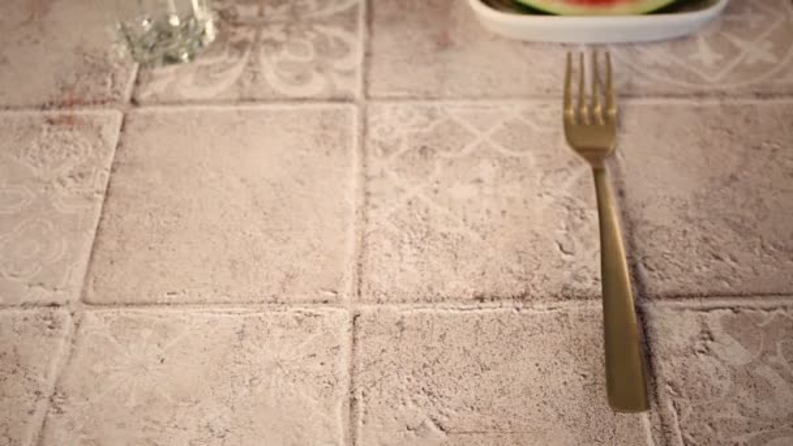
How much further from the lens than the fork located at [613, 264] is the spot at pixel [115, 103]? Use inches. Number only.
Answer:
3.0
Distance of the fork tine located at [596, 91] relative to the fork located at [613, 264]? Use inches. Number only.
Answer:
4.0
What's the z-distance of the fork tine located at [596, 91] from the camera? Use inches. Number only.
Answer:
21.2
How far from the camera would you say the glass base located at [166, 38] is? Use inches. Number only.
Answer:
22.9
